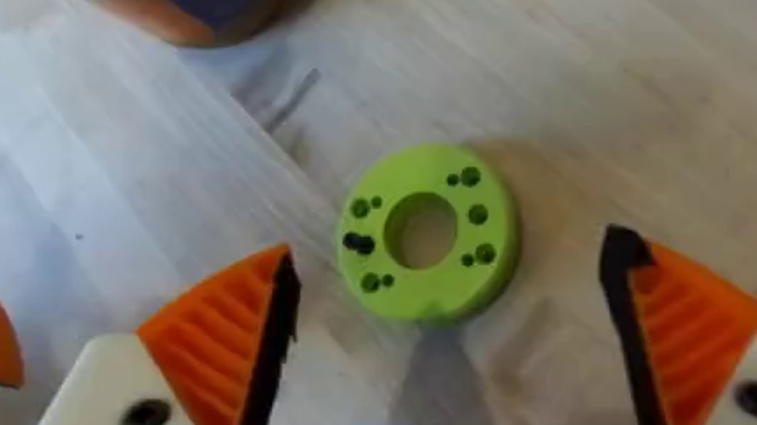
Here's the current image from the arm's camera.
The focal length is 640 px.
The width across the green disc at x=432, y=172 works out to 9.1 cm.
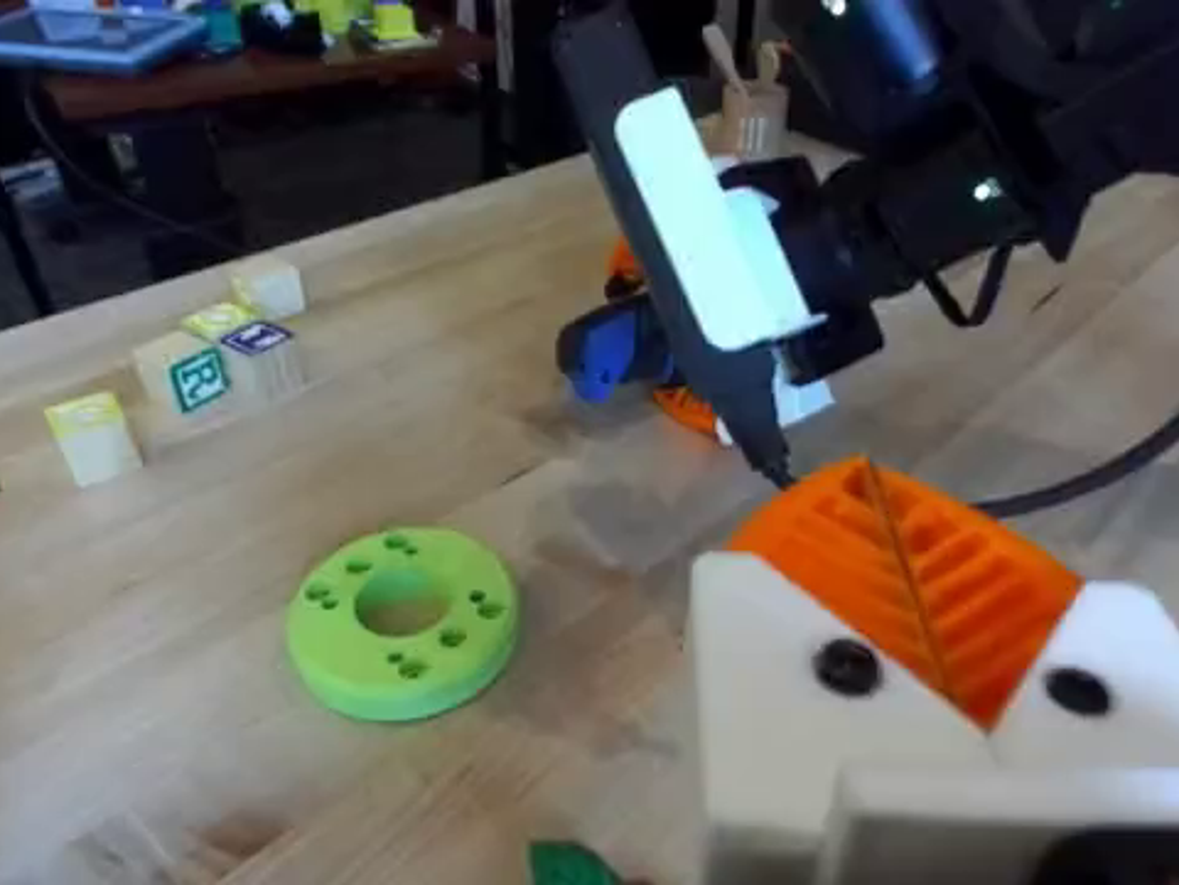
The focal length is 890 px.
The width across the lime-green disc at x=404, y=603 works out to 8.9 cm.
